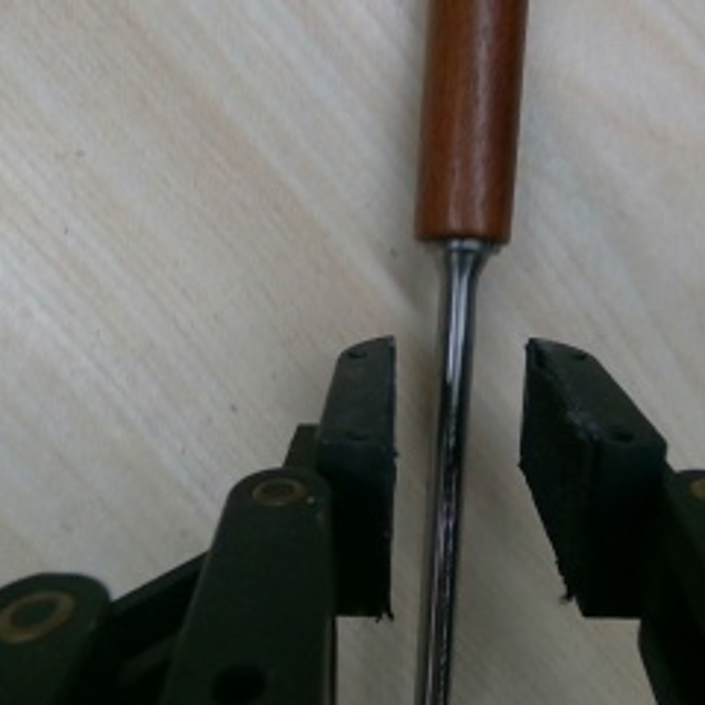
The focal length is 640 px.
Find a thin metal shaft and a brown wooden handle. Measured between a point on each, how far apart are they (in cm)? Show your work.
Thin metal shaft: pixel (468, 254), depth: about 10.4 cm
Brown wooden handle: pixel (477, 33), depth: about 10.9 cm
Difference in the image plane: about 3.9 cm
Depth difference = 10.9 - 10.4 = 0.5 cm
Total distance = sqrt(difference in the image plane^2 + depth difference^2) = sqrt(3.9^2 + 0.5^2) = 3.9 cm
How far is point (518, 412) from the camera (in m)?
0.132
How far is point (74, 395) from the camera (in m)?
0.120
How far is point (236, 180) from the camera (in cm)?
12.0
